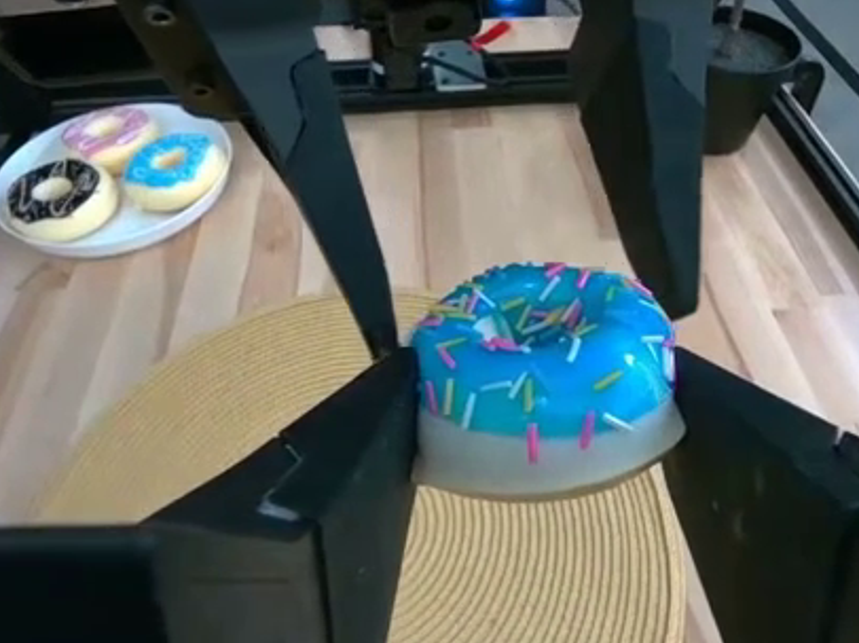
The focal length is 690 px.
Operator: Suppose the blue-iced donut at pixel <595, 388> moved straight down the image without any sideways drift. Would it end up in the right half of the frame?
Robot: yes
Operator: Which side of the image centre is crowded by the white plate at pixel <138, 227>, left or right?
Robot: left
